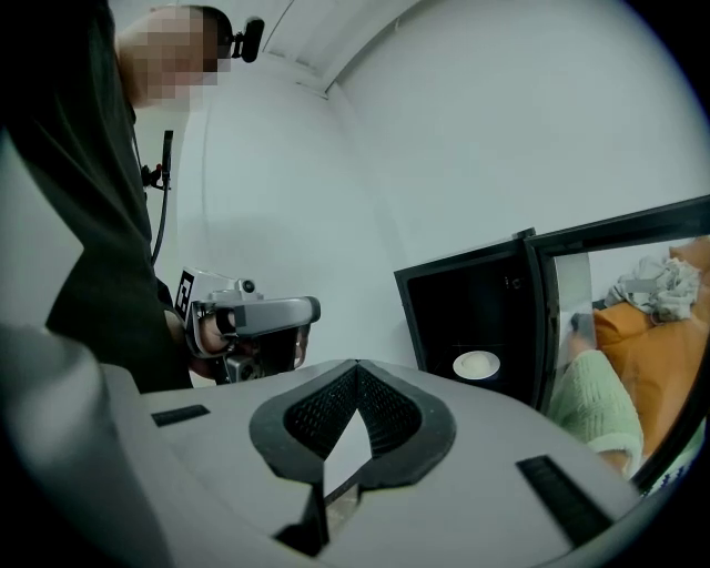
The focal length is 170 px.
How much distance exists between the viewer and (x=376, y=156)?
97.7 cm

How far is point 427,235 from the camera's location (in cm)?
87.0

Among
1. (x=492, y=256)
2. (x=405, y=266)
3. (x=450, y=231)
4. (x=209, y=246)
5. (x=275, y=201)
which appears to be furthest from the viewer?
(x=405, y=266)

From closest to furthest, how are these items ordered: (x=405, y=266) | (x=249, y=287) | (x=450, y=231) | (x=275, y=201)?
(x=249, y=287) → (x=275, y=201) → (x=450, y=231) → (x=405, y=266)

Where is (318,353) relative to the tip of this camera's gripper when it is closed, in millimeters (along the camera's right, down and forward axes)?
(-147, 245, 546)

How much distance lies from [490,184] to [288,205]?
38.03 inches

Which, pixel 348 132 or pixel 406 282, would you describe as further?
pixel 348 132

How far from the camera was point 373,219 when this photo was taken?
1006 millimetres

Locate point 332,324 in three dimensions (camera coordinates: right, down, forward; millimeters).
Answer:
(-105, 190, 716)

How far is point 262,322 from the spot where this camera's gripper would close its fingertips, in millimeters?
89

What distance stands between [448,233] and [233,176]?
104.8 centimetres

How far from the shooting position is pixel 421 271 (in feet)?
1.474

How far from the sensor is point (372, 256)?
3.079 feet

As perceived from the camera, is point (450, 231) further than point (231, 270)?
Yes

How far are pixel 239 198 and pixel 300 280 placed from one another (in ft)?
1.387

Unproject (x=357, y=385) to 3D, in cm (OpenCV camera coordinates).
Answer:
(0.1, 6.8, 9.8)

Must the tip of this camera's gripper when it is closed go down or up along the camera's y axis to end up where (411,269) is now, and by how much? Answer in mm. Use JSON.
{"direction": "up", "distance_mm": 88}

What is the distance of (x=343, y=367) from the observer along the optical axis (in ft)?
0.307

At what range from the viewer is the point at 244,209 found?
563mm

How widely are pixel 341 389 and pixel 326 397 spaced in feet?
0.045

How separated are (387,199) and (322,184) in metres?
0.412

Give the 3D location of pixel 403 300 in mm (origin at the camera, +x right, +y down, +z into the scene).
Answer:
(148, 60, 517)

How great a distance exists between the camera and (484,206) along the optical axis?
66.5 centimetres

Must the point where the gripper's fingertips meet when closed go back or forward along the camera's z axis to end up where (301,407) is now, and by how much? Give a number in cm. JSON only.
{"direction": "back", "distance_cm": 4.7}

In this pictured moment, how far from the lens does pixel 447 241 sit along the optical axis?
0.809 meters

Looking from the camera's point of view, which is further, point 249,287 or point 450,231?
point 450,231

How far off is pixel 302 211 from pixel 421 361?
30.71 inches
